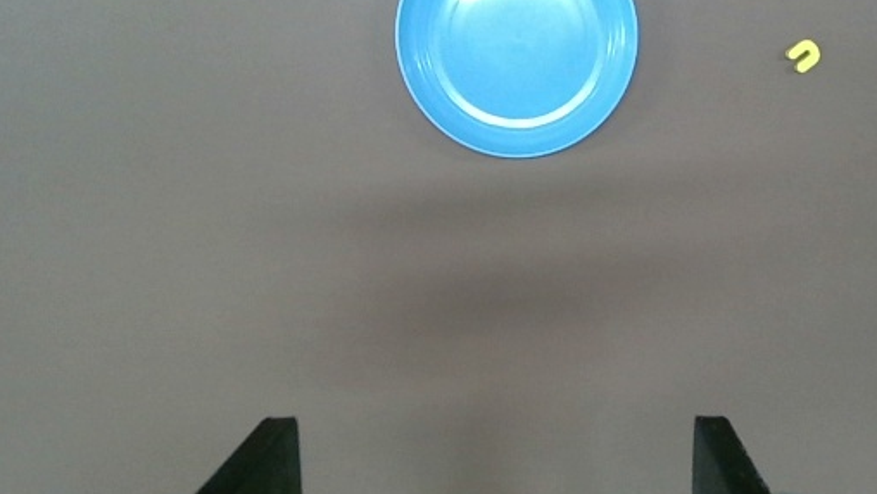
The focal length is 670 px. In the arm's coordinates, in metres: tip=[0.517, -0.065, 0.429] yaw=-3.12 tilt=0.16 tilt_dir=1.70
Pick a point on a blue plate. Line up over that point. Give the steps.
Blue plate: pixel (515, 33)
Going straight down, the gripper lands at: (519, 132)
Error right in the picture: about -0.002 m
Error up in the picture: about 0.082 m
Picture right, in the arm's axes = (cos(yaw), sin(yaw)) = (cos(-3.12), sin(-3.12)) = (-1.000, -0.022)
Picture up, in the arm's axes = (-sin(yaw), cos(yaw)) = (0.022, -1.000)
Move = error right * picture right + error up * picture up = -0.002 * (-1.000, -0.022) + 0.082 * (0.022, -1.000) = (0.004, -0.082) m
Target = tip + move = (0.517, -0.065) + (0.004, -0.082) = (0.521, -0.147) m
Distance to move = sqrt(0.004^2 + (-0.082)^2) = 0.082 m
Lined up before moving (within 0.02 m)? 0.082 >= 0.02, so no
